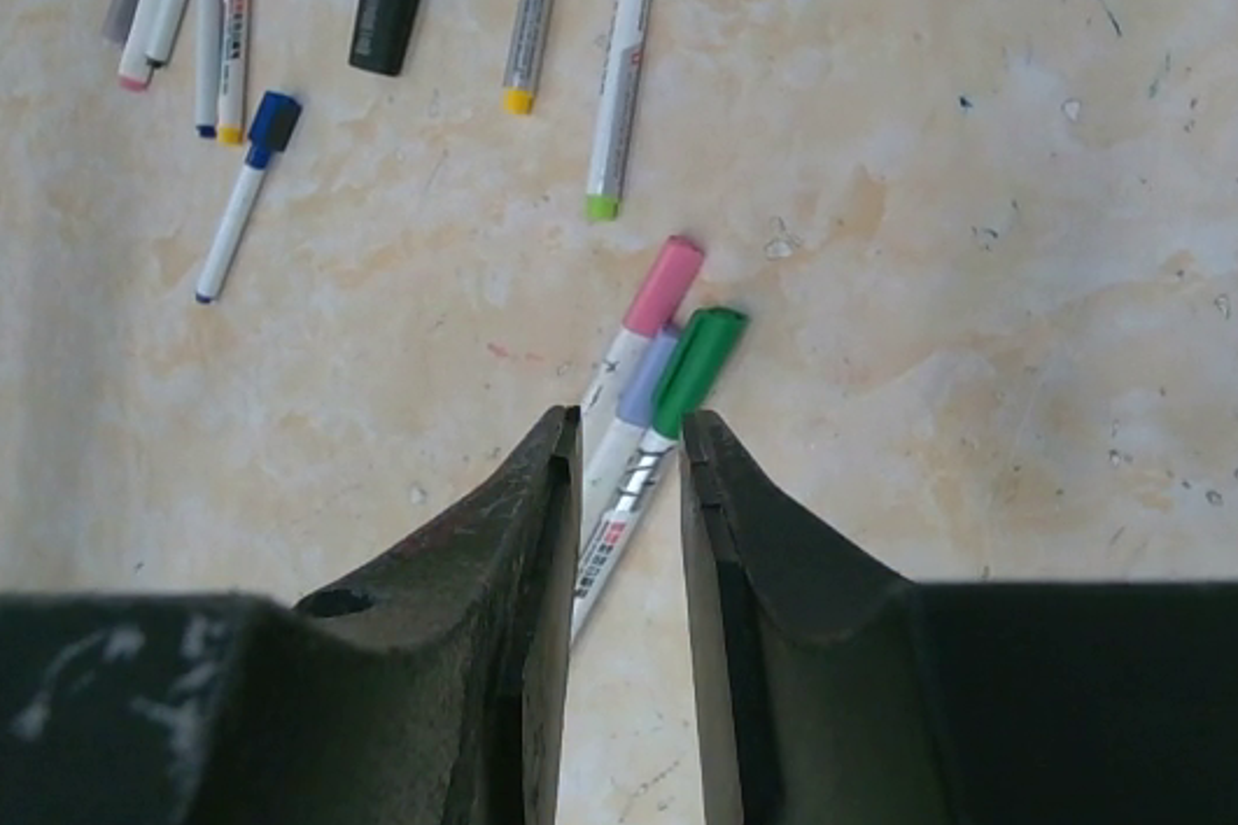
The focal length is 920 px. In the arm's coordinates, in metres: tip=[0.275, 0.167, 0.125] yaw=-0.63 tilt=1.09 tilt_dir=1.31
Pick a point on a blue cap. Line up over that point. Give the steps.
Blue cap: at (635, 409)
Going straight down, the gripper lands at: (882, 413)
Gap right in the image ≈ -0.072 m
Gap up in the image ≈ 0.001 m
Image right, in the arm's axes = (cos(yaw), sin(yaw)) = (cos(-0.63), sin(-0.63)) = (0.808, -0.589)
Image up, in the arm's axes = (-sin(yaw), cos(yaw)) = (0.589, 0.808)
Move = gap right * image right + gap up * image up = -0.072 * (0.808, -0.589) + 0.001 * (0.589, 0.808) = (-0.058, 0.043) m
Goal = tip + move = (0.275, 0.167) + (-0.058, 0.043) = (0.217, 0.210) m
Distance to move = sqrt((-0.058)^2 + 0.043^2) = 0.072 m
Lined up already (within 0.02 m)? 0.072 >= 0.02, so no
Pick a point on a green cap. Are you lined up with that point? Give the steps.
Green cap: at (712, 332)
Going straight down, the gripper lands at: (882, 413)
Gap right in the image ≈ -0.045 m
Gap up in the image ≈ 0.023 m
Image right, in the arm's axes = (cos(yaw), sin(yaw)) = (cos(-0.63), sin(-0.63)) = (0.808, -0.589)
Image up, in the arm's axes = (-sin(yaw), cos(yaw)) = (0.589, 0.808)
Move = gap right * image right + gap up * image up = -0.045 * (0.808, -0.589) + 0.023 * (0.589, 0.808) = (-0.023, 0.045) m
Goal = tip + move = (0.275, 0.167) + (-0.023, 0.045) = (0.252, 0.212) m
Distance to move = sqrt((-0.023)^2 + 0.045^2) = 0.051 m
Lined up (within 0.02 m)? 0.051 >= 0.02, so no
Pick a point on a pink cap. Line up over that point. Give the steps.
Pink cap: at (670, 278)
Going straight down, the gripper lands at: (882, 413)
Gap right in the image ≈ -0.060 m
Gap up in the image ≈ 0.039 m
Image right, in the arm's axes = (cos(yaw), sin(yaw)) = (cos(-0.63), sin(-0.63)) = (0.808, -0.589)
Image up, in the arm's axes = (-sin(yaw), cos(yaw)) = (0.589, 0.808)
Move = gap right * image right + gap up * image up = -0.060 * (0.808, -0.589) + 0.039 * (0.589, 0.808) = (-0.026, 0.067) m
Goal = tip + move = (0.275, 0.167) + (-0.026, 0.067) = (0.249, 0.234) m
Distance to move = sqrt((-0.026)^2 + 0.067^2) = 0.072 m
Lined up already (within 0.02 m)? 0.072 >= 0.02, so no
